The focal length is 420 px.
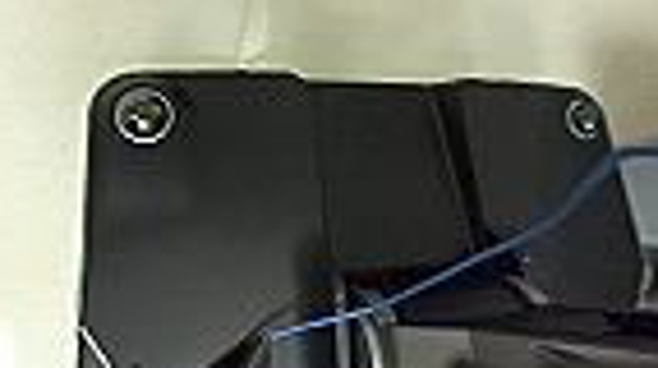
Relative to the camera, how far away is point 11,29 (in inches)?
25.40

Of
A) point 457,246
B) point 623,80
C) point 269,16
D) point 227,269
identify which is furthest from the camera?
point 623,80

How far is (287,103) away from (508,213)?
29.0 centimetres

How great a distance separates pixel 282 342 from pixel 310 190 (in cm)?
14.9

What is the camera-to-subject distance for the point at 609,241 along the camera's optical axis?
53.9cm

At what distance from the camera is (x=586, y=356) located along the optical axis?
0.225 m

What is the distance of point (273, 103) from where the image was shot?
0.449 m

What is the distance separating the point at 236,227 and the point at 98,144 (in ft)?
0.505

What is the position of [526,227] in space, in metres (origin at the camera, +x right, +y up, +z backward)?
(0.237, -0.052, -0.505)

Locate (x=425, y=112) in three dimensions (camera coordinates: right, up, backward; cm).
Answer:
(12.8, 9.5, -55.4)

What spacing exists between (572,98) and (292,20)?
1.617 ft

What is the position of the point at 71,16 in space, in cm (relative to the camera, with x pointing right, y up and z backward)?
(-41.7, 27.2, -66.9)

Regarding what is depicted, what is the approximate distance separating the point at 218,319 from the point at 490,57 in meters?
0.800

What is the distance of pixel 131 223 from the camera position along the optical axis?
39.8 centimetres

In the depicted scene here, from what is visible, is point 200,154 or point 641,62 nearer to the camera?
point 200,154

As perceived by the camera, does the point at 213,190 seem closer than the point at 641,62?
Yes

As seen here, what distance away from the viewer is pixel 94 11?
0.679m

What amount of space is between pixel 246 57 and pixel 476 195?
0.472 metres

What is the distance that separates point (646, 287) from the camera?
53.4 centimetres

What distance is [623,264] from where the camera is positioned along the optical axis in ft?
1.763

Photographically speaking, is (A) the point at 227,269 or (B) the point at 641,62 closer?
(A) the point at 227,269

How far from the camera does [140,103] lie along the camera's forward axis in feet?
1.330

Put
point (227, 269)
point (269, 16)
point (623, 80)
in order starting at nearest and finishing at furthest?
point (227, 269) → point (269, 16) → point (623, 80)
